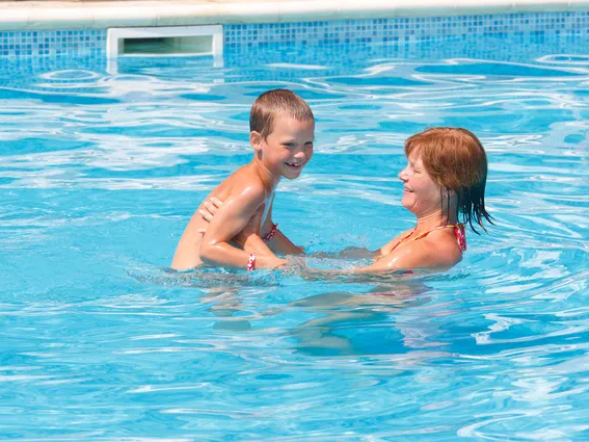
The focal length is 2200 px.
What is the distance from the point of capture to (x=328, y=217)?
12789 millimetres

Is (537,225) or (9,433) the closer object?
(9,433)

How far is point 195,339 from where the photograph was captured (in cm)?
883

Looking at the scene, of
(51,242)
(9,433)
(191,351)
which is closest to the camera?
(9,433)

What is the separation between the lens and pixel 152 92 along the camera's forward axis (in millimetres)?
18660

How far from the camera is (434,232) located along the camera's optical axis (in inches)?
380

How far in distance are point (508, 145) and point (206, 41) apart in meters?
6.73

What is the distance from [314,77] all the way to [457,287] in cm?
999

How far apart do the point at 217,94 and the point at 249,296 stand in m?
9.05

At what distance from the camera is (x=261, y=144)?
9844 mm

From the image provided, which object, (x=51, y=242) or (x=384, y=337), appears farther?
(x=51, y=242)

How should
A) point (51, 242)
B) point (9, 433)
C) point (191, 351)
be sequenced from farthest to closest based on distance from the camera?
point (51, 242) → point (191, 351) → point (9, 433)

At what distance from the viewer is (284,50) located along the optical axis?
2219 centimetres

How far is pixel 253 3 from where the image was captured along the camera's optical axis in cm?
2228

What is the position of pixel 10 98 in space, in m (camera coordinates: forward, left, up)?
(18.16, 2.34, 1.01)

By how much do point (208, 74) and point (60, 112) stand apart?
305 cm

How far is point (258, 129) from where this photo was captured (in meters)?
9.83

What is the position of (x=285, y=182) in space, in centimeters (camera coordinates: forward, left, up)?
(1413, 6, 25)

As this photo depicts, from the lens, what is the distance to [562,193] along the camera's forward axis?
13.4 meters

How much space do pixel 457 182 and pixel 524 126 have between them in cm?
737

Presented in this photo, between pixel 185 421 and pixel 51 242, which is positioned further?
pixel 51 242

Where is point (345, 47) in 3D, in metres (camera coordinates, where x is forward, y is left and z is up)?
(22.50, -0.52, 1.78)

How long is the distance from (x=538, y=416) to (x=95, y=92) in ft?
37.9
